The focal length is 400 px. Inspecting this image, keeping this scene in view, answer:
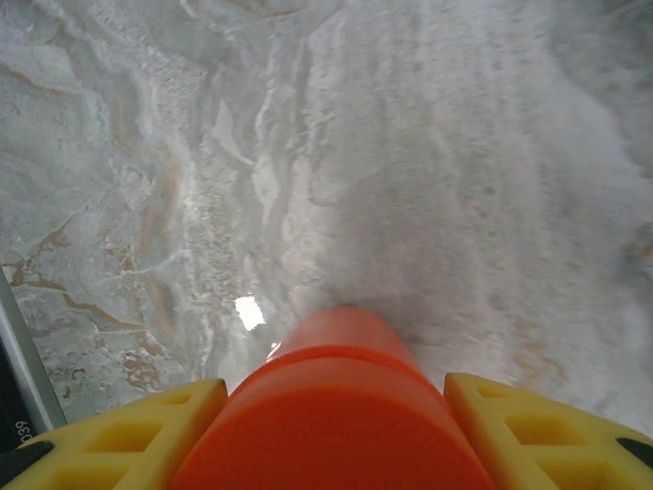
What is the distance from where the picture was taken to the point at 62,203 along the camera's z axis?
0.22 meters

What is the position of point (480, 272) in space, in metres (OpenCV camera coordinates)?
(0.062, 0.011, 0.162)

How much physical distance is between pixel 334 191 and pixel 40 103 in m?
0.18

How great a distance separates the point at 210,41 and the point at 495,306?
0.18 metres

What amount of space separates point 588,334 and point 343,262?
0.10m

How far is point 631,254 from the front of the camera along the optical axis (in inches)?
5.85

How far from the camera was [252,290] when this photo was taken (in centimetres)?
18.6

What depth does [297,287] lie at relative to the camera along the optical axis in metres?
0.18

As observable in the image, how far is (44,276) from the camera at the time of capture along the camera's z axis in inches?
8.61

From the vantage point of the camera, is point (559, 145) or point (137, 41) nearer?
point (559, 145)

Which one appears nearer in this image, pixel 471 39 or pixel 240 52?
pixel 471 39

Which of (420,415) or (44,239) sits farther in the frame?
(44,239)

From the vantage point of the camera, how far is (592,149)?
154 millimetres

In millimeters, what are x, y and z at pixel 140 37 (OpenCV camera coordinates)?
(-101, -112, 213)

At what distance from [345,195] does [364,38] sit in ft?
0.24

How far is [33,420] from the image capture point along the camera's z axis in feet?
0.70

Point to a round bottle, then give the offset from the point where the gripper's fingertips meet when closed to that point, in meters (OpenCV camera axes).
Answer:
(337, 429), offset (0.000, -0.009, -0.037)

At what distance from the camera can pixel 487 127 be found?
165 mm
